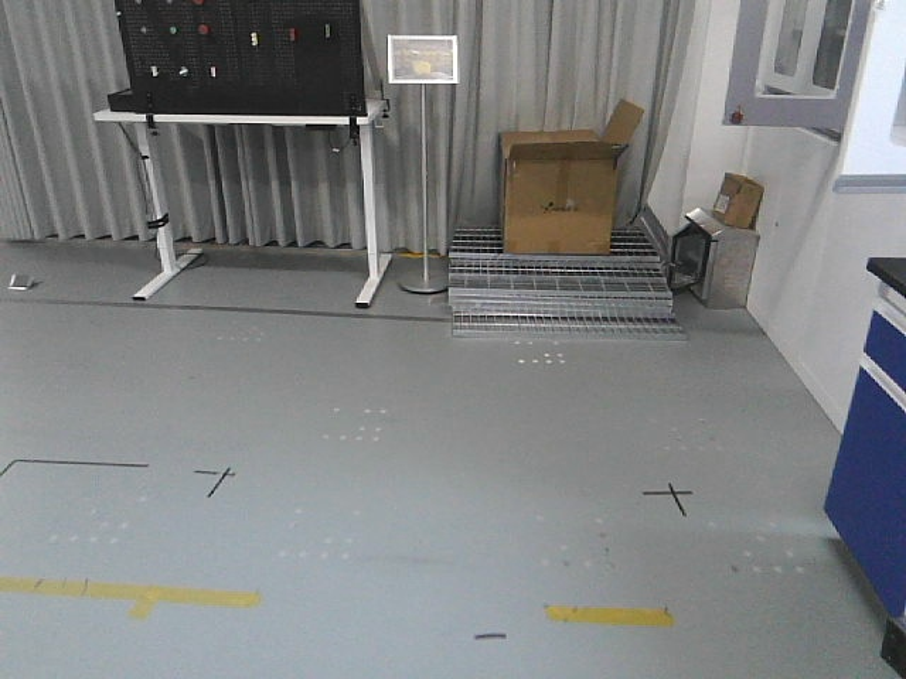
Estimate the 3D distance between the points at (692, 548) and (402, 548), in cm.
76.6
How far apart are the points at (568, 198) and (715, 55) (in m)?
1.01
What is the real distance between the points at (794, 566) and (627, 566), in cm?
40.8
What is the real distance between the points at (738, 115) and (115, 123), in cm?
252.2
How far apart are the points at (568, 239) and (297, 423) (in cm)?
151.6
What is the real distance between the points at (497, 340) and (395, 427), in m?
0.76
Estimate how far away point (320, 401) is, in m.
2.46
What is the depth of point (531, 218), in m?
3.13
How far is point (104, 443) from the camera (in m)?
2.32
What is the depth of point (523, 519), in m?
1.93
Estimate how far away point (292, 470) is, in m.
2.15
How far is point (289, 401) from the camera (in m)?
2.44
